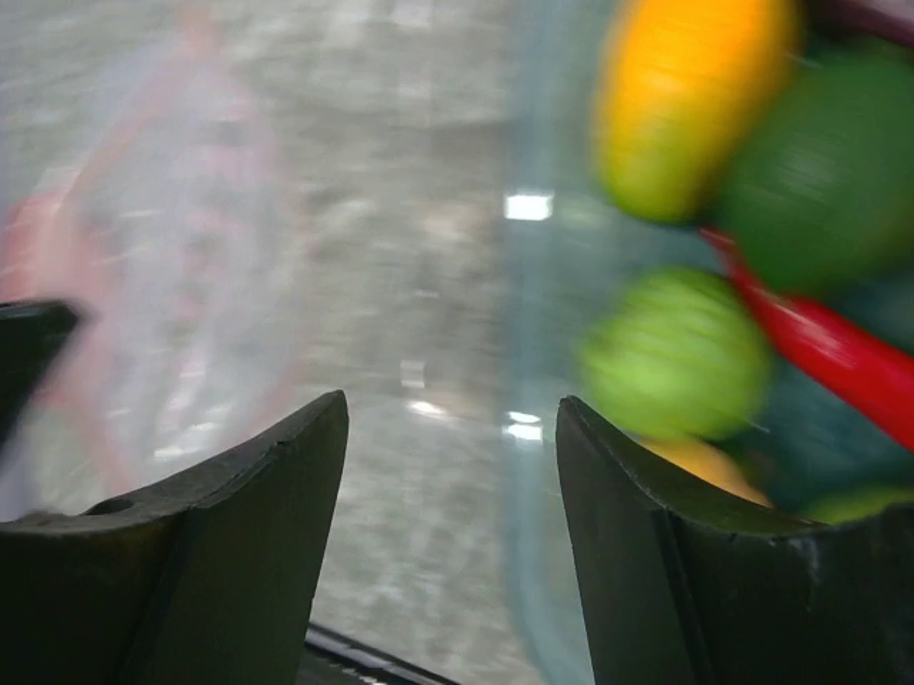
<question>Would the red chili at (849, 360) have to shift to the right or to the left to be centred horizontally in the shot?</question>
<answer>Left.</answer>
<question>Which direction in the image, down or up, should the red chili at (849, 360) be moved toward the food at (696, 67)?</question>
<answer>Up.</answer>
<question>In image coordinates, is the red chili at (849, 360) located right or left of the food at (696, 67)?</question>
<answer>Right.</answer>
